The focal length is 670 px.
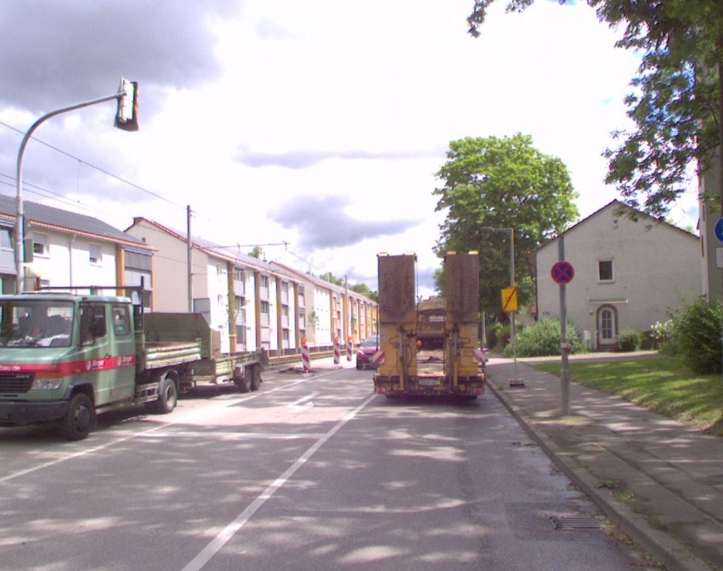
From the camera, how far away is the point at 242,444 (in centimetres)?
968

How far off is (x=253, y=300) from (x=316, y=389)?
4643 centimetres

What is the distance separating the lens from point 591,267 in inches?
1555

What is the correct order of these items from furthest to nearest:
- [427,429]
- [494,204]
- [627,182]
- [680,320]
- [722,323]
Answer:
[494,204], [627,182], [680,320], [722,323], [427,429]

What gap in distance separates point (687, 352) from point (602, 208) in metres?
26.2

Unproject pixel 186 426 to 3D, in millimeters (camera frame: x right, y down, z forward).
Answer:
(-3162, 2531, 11767)

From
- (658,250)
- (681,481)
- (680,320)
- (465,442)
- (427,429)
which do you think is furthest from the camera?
(658,250)

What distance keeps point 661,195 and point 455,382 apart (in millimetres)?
11332

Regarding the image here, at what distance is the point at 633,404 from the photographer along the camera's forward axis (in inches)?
509

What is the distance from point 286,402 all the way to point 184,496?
31.6 ft

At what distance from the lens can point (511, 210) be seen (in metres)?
52.2

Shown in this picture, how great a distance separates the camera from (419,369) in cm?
1561

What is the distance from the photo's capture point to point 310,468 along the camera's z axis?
25.8 ft

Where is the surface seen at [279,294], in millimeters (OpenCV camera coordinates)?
(-9019, 1147, 72657)

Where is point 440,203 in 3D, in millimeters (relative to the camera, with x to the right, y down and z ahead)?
(6644, -6698, 58001)

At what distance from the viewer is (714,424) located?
9.55 meters

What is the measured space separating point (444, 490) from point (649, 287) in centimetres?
3590

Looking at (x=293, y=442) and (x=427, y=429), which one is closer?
(x=293, y=442)

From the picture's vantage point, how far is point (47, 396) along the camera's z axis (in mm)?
9699

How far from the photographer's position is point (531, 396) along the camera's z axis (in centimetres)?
1565

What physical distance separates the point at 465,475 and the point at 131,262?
41450 millimetres

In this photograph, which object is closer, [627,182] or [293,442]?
[293,442]

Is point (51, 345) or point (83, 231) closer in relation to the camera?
point (51, 345)
